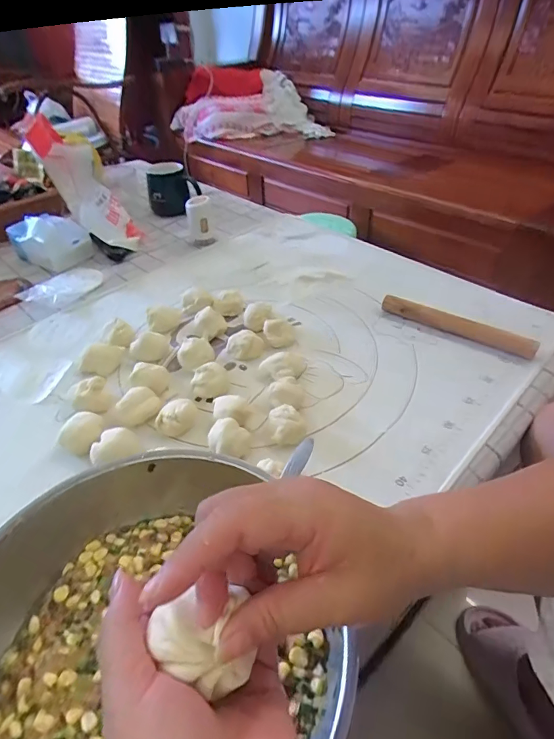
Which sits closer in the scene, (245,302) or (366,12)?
(245,302)

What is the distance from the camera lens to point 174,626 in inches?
7.70

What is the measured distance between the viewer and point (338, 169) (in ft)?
5.290

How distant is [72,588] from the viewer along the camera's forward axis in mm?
346

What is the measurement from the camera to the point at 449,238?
4.544 ft

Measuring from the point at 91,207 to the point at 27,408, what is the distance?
434mm

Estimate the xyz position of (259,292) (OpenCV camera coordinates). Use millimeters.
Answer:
(-28, -123, 712)

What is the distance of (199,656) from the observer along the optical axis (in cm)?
19.0

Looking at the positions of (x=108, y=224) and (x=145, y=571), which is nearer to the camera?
(x=145, y=571)

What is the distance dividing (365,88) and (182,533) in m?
2.250

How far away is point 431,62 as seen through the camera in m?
1.644

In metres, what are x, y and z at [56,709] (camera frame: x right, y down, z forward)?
(-0.138, 0.213, 0.277)

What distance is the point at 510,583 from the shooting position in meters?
0.251

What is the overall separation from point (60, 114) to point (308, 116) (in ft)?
4.249

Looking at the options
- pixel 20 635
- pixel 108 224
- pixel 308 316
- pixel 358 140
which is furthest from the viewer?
pixel 358 140

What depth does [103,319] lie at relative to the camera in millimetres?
654

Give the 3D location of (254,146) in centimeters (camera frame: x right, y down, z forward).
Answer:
(-9.8, -98.7, 195.9)

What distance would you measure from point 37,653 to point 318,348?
437 millimetres

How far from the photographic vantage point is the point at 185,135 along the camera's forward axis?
83.36 inches

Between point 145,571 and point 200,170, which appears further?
point 200,170

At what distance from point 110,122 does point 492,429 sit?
2.568 m

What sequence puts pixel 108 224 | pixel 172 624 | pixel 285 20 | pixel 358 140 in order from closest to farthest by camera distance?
pixel 172 624 < pixel 108 224 < pixel 358 140 < pixel 285 20

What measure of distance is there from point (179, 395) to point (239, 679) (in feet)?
1.237
